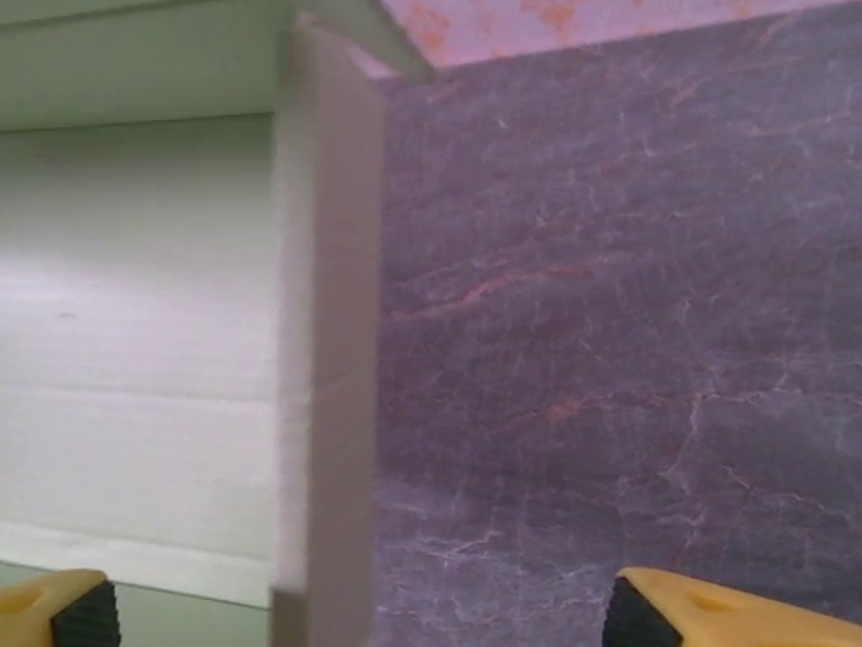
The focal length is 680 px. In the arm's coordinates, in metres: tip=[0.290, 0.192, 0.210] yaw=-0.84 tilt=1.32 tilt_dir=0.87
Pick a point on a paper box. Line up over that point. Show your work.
Paper box: at (91, 162)
Going straight down, the gripper lands at: (360, 599)
Gap right in the image ~ -0.042 m
Gap up in the image ~ 0.087 m
Image right, in the arm's axes = (cos(yaw), sin(yaw)) = (cos(-0.84), sin(-0.84)) = (0.667, -0.745)
Image up, in the arm's axes = (-sin(yaw), cos(yaw)) = (0.745, 0.667)
Move = gap right * image right + gap up * image up = -0.042 * (0.667, -0.745) + 0.087 * (0.745, 0.667) = (0.037, 0.089) m
Goal = tip + move = (0.290, 0.192) + (0.037, 0.089) = (0.327, 0.281) m
Length of the move = sqrt(0.037**2 + 0.089**2) = 0.096 m
Lined up before moving (within 0.02 m)? 0.096 >= 0.02, so no
